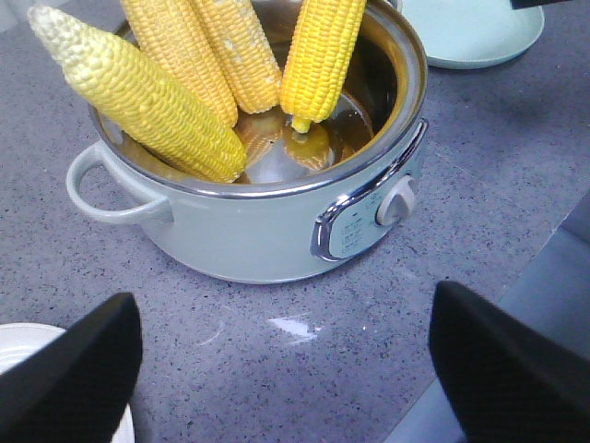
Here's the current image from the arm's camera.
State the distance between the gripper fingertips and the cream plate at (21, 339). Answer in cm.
29.0
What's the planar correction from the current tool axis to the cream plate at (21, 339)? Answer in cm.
left: 18.6; down: 14.0
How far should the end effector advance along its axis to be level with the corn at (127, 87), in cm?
16.3
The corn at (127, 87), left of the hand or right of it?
left
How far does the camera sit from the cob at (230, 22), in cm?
35.6
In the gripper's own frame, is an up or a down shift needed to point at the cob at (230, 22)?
up
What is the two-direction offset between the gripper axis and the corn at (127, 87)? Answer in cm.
left: 8.6; up: 3.8
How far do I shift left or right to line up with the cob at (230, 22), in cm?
left: 3.8
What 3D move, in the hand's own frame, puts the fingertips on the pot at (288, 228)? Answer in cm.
right: 0.4; down: 4.8; forward: 15.9
